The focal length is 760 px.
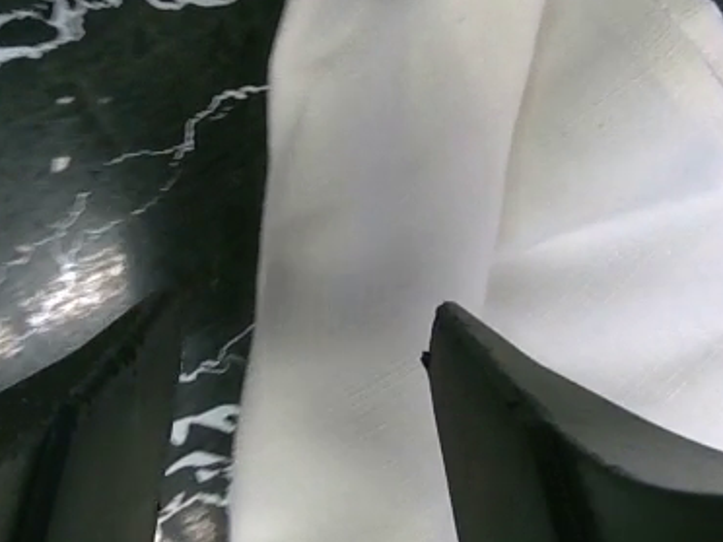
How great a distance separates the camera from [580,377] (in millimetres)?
216

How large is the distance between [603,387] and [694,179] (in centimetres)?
6.1

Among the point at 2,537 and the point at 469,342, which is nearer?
the point at 2,537

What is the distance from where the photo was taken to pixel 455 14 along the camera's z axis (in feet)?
0.580

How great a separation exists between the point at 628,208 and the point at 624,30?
1.80 inches

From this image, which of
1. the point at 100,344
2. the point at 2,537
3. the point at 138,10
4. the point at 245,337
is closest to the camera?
the point at 2,537

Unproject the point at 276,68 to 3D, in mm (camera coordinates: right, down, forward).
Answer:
(-20, -48, 176)

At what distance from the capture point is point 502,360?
4.41 inches

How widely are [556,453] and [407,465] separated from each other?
0.118m

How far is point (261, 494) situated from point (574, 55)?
0.134 metres

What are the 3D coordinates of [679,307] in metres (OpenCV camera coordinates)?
(0.086, 0.010, 0.215)

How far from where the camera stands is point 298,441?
192 millimetres

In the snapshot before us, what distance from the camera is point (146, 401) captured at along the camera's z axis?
4.76 inches

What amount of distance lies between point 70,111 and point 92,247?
0.033 m

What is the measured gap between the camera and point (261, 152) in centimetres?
18.4

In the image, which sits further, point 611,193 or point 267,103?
point 611,193

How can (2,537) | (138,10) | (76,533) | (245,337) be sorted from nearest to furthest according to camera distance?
(2,537) → (76,533) → (138,10) → (245,337)

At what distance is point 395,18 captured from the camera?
0.175 meters

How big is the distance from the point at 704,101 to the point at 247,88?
11.7 cm

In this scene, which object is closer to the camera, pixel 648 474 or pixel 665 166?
pixel 648 474

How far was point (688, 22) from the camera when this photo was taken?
192 mm

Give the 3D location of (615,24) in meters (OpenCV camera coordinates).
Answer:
(0.063, -0.061, 0.189)

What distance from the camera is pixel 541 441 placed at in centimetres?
8.5
